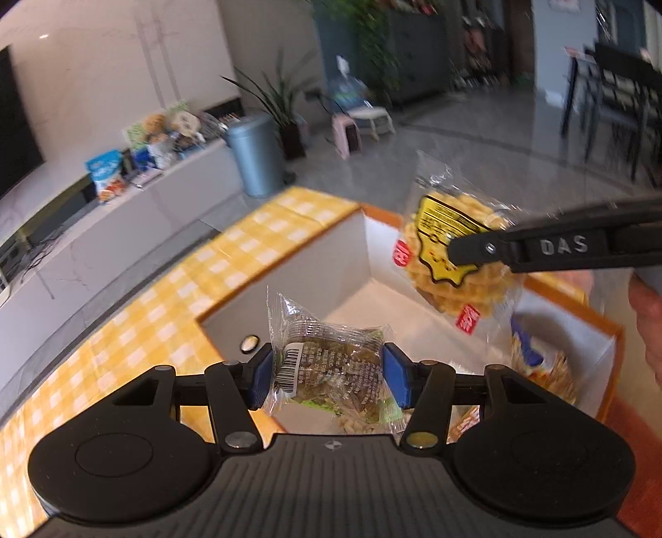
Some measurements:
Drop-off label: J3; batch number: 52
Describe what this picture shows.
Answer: A black gripper holds a clear plastic packet over an open box with more snack packets, while another gripper arm holds a packet with a yellow label nearby.
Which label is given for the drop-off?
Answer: Label J3
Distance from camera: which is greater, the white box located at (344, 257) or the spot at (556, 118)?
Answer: spot at (556, 118)
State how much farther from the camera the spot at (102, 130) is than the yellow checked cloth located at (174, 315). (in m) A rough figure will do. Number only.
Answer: 0.7
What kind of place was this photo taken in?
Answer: It was taken indoors, in what looks like a living area of a home.
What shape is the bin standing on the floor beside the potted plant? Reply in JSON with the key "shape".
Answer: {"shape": "cylindrical"}
